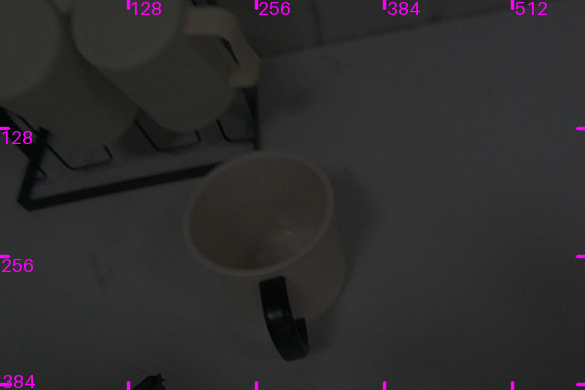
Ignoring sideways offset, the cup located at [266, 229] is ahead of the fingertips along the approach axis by twenty-nine centimetres.
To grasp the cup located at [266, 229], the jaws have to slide left.
